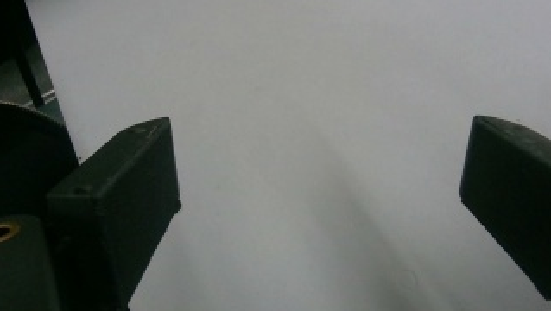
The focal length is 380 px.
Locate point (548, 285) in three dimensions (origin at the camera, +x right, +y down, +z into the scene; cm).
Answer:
(5.6, 2.7, 7.5)

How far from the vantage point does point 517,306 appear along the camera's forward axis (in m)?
0.13

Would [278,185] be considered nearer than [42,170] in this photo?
Yes

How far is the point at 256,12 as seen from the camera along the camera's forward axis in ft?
0.80

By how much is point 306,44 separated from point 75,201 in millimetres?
178

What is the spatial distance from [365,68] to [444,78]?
4.1cm

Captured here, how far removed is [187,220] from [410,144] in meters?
0.11

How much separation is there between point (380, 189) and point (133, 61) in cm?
17.7

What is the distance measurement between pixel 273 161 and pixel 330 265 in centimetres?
5.7

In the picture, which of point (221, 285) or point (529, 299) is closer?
point (529, 299)

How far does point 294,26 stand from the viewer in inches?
9.00

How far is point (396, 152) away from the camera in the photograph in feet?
0.56

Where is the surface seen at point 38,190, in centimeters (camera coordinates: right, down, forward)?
(-13.2, 2.0, 21.5)

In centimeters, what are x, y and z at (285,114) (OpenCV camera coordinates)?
(0.6, -2.1, 19.5)

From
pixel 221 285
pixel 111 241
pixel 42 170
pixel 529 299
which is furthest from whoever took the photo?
pixel 42 170

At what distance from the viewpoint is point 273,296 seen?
0.15 m

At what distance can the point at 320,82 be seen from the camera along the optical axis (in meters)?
0.20

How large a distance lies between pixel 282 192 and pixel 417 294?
0.07m

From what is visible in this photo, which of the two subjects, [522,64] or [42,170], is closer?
[522,64]

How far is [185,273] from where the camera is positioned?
16.4 centimetres

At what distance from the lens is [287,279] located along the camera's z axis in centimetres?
15.2

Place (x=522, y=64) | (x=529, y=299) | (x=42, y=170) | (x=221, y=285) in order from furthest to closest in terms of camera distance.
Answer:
(x=42, y=170) > (x=522, y=64) > (x=221, y=285) > (x=529, y=299)

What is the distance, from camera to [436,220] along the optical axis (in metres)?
0.15
